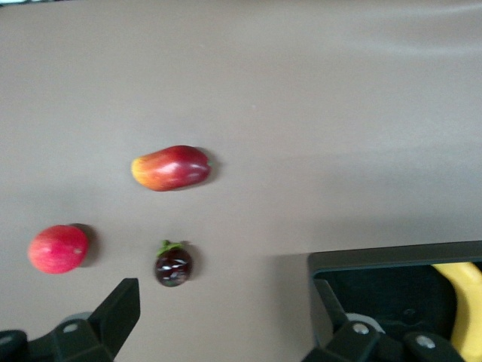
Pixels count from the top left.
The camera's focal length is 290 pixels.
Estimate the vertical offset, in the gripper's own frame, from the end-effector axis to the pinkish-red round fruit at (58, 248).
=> Down: 2.3 inches.
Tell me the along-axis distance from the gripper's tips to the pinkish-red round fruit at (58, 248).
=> Approx. 10.6 inches.
